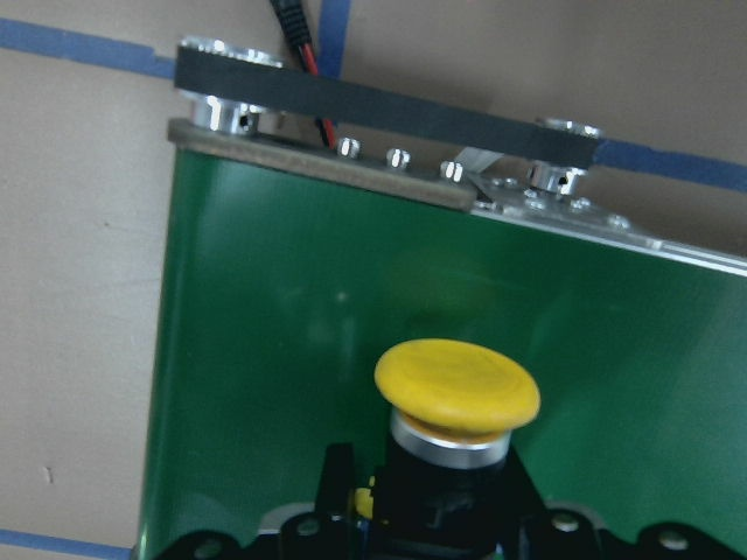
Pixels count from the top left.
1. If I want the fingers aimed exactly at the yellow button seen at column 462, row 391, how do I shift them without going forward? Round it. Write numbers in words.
One centimetre to the right, four centimetres up.
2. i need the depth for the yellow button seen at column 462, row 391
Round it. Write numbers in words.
Thirteen centimetres.
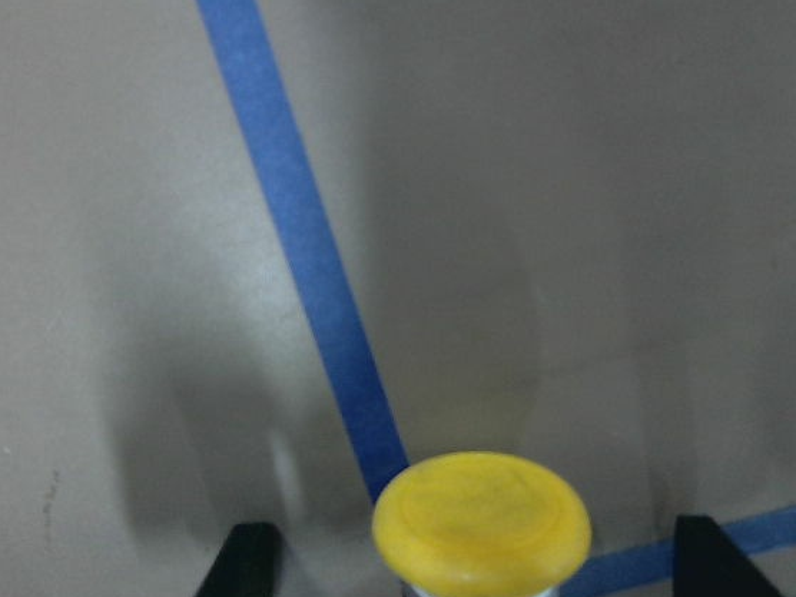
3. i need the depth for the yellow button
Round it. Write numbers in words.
Eleven centimetres.
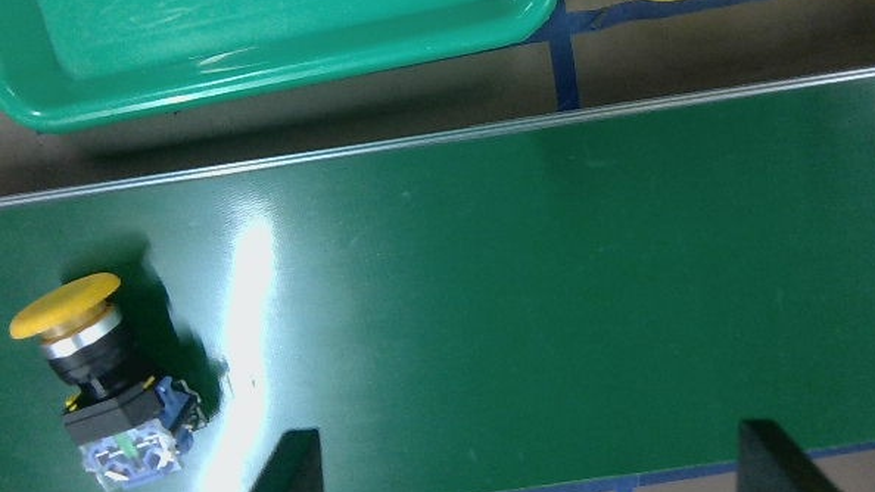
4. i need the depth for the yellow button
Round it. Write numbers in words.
Twenty-four centimetres.
